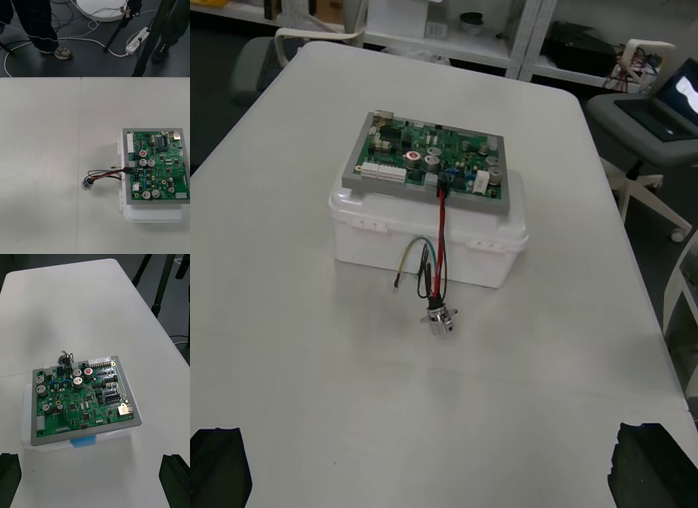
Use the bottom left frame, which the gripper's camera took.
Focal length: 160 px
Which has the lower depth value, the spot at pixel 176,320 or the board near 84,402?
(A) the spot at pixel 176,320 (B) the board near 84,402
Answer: B
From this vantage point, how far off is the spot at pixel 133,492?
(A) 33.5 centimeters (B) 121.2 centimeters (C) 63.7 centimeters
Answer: A
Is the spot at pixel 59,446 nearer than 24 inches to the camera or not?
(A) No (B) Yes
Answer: B
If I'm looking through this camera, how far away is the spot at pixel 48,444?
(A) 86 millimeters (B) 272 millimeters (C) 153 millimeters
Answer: B
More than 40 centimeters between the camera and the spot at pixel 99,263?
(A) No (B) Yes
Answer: B
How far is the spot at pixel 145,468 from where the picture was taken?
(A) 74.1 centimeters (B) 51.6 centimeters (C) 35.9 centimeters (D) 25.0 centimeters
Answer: C
